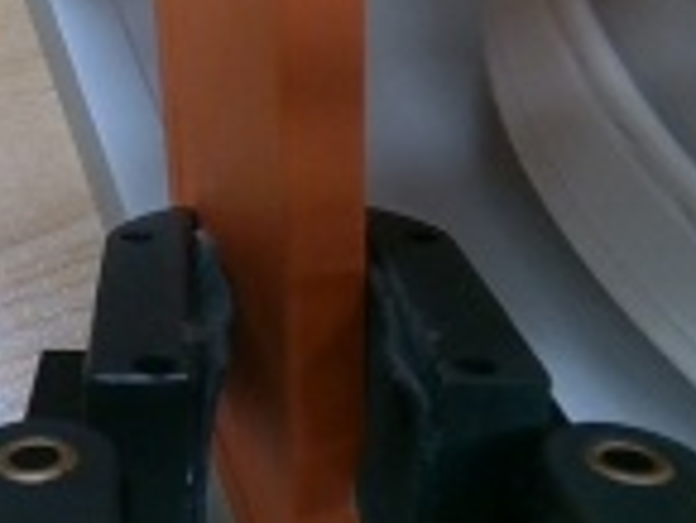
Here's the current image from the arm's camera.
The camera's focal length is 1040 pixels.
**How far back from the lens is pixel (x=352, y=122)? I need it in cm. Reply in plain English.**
7.3 centimeters.

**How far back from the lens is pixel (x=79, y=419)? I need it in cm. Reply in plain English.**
7.8 centimeters.

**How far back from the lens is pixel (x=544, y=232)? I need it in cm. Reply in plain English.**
13.8 centimeters.

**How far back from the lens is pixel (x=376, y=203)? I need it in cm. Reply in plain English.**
13.7 centimeters.

